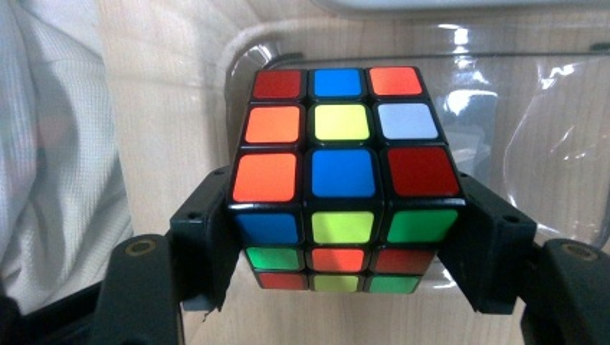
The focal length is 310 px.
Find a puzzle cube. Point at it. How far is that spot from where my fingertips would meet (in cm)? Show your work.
Where the fingertips would meet: at (329, 190), depth ≈ 11.2 cm
Puzzle cube: at (344, 173), depth ≈ 7.8 cm
Forward = object depth - fingertip depth = 7.8 - 11.2 = -3.4 cm
Right of the fingertips ≈ 0.1 cm
Down from the fingertips ≈ -0.6 cm
Total distance = √(forward² + right² + down²) = √((-3.4)² + 0.1² + (-0.6)²) = 3.5 cm
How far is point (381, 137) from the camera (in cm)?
8.3
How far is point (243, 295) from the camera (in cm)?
17.3
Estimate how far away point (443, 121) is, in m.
0.144
